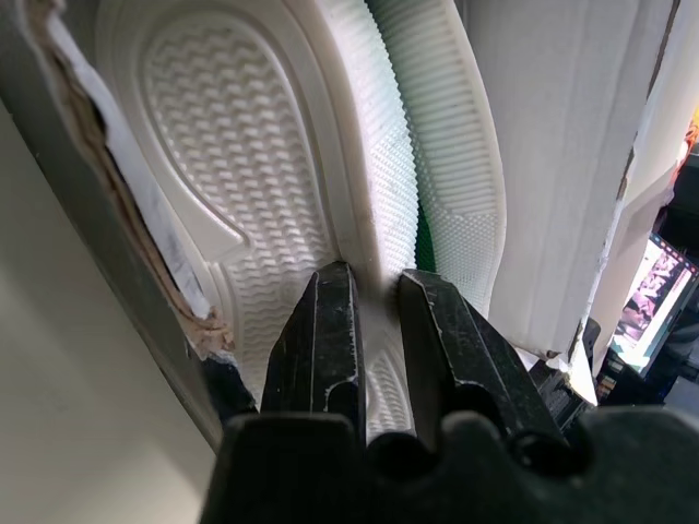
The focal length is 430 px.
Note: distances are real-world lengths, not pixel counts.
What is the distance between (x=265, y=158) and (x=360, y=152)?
0.018 m

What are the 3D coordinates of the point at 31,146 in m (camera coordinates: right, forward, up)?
(-0.055, 0.075, 0.020)

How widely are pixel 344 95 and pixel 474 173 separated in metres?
0.045

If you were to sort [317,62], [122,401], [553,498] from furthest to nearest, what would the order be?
[122,401] > [317,62] > [553,498]

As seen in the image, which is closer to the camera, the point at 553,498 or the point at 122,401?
the point at 553,498

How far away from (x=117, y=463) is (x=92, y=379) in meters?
0.027

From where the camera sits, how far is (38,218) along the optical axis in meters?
0.081

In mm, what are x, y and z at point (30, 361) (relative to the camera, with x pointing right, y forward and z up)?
(-66, 90, -21)

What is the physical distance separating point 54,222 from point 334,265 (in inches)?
2.20

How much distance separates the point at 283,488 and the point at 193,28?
0.068m

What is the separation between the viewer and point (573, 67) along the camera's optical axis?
0.405 feet

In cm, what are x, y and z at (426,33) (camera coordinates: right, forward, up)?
(1.6, 8.3, 4.4)

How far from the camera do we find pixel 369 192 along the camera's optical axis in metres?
0.084

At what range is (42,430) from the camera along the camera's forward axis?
97 mm

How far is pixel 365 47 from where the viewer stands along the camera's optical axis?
76 mm

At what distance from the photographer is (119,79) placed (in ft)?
0.236

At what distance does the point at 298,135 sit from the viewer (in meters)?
0.079

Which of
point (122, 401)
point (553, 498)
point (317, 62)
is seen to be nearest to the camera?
point (553, 498)

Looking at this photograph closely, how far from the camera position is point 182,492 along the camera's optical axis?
0.127 metres

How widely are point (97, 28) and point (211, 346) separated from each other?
0.185 feet

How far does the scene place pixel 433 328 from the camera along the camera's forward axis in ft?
0.239

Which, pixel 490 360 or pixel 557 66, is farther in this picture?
pixel 557 66

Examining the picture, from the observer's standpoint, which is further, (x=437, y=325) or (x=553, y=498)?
(x=437, y=325)
